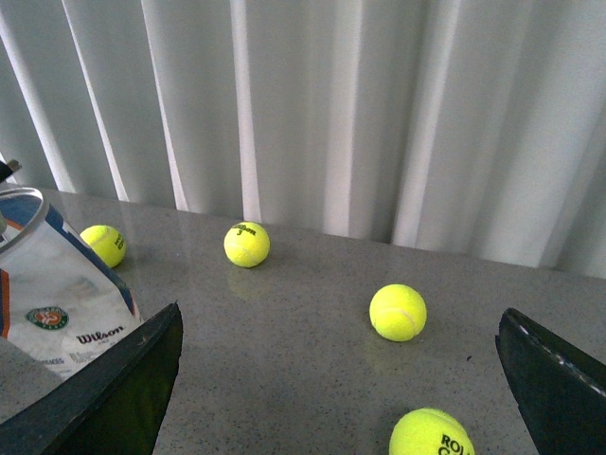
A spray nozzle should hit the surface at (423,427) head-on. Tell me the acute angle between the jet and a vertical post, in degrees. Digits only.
20
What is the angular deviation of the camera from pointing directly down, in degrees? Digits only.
60
